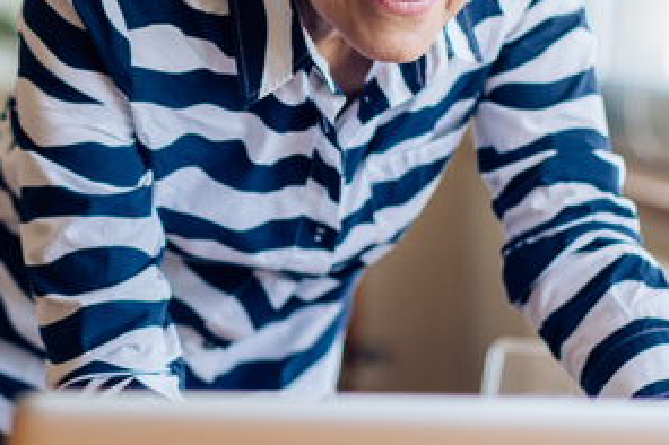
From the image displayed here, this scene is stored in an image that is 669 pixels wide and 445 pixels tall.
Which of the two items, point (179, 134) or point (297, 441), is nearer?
point (297, 441)

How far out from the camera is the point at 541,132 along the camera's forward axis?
49.3 inches

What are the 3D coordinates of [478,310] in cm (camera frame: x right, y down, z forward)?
(41, 25, 416)

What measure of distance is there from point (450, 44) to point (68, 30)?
0.32 m

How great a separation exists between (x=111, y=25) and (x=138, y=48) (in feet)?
0.09

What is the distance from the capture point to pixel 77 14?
3.60 feet

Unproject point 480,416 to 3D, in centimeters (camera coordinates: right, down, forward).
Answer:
(6, 8, 60)

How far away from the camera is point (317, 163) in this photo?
1.21 metres

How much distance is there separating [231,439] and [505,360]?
88 cm

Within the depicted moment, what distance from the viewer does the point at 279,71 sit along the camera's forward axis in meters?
1.15

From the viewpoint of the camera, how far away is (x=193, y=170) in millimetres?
1172

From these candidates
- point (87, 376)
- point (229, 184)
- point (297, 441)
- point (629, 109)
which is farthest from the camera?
point (629, 109)

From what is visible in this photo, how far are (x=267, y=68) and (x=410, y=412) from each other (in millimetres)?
590

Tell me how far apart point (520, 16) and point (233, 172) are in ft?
0.94

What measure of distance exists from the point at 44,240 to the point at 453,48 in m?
0.37

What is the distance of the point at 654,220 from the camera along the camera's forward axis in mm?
3084

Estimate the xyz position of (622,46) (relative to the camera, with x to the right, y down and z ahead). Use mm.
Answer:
(749, -459, 3790)

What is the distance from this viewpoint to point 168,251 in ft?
4.11

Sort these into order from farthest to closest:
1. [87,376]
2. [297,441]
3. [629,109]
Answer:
[629,109]
[87,376]
[297,441]

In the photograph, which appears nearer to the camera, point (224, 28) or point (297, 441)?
point (297, 441)

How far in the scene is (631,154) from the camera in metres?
3.47

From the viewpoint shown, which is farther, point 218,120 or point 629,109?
point 629,109

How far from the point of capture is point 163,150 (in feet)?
3.77
